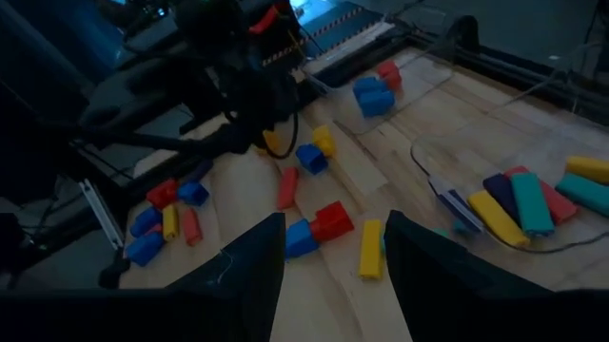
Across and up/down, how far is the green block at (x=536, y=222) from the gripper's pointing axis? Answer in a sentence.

Aligning the claw with the green block at (x=536, y=222) in the gripper frame takes 21.5 centimetres right and 9.8 centimetres down.

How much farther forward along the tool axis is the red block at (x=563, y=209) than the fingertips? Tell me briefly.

Approximately 18.7 centimetres.

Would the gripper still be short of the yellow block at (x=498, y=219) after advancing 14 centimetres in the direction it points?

Yes

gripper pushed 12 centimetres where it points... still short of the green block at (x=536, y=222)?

Yes

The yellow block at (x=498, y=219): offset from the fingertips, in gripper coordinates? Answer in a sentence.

Move 19.6 centimetres right, 11.0 centimetres down and 19.8 centimetres forward.

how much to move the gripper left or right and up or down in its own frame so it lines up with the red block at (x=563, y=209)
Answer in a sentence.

Aligning the claw with the red block at (x=563, y=209) in gripper coordinates takes 25.4 centimetres right and 9.1 centimetres down.

